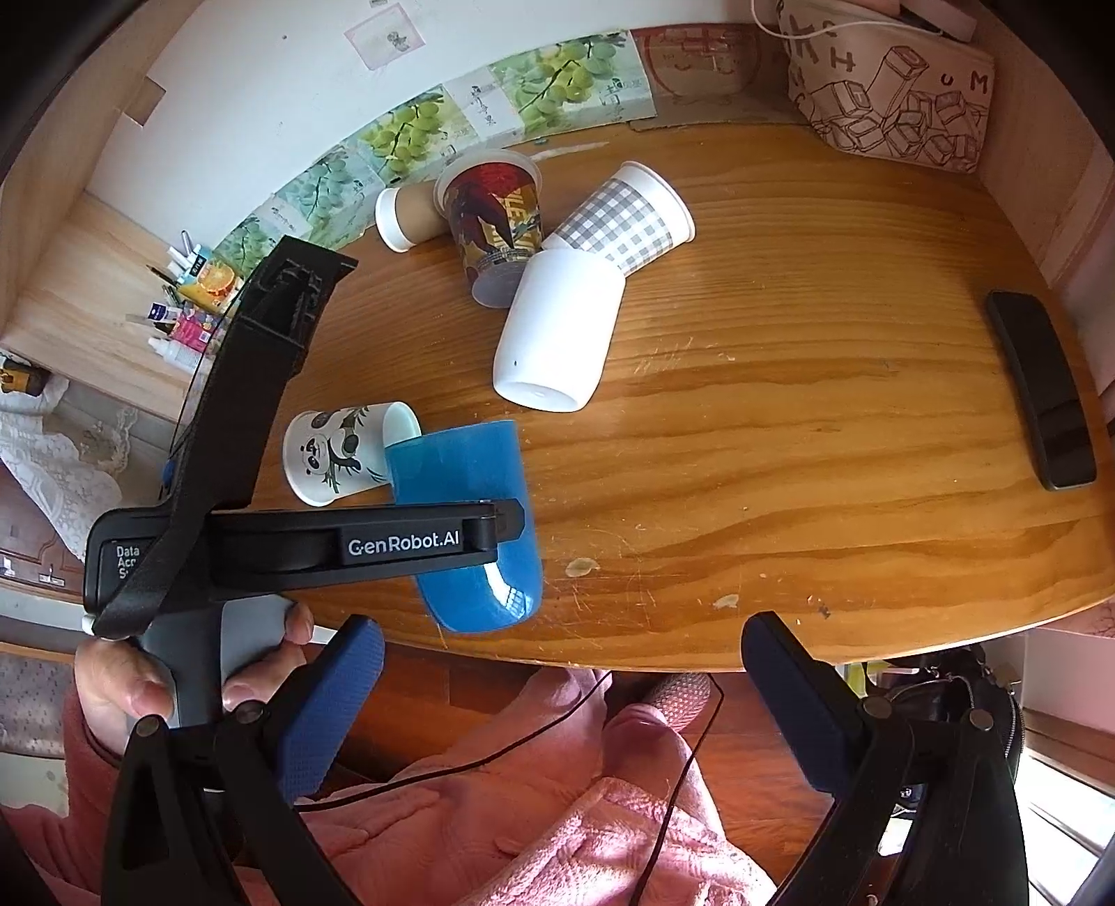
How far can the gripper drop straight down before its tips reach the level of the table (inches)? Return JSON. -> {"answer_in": 4.2}
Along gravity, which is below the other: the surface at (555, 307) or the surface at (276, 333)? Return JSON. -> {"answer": "surface at (555, 307)"}
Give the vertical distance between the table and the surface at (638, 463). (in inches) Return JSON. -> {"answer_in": 0.0}
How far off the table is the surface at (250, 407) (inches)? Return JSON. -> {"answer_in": 7.2}
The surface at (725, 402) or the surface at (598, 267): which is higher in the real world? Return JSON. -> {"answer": "surface at (598, 267)"}
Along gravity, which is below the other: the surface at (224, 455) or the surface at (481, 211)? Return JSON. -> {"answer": "surface at (481, 211)"}
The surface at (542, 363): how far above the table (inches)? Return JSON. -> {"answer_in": 2.0}
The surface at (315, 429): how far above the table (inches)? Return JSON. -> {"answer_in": 2.5}
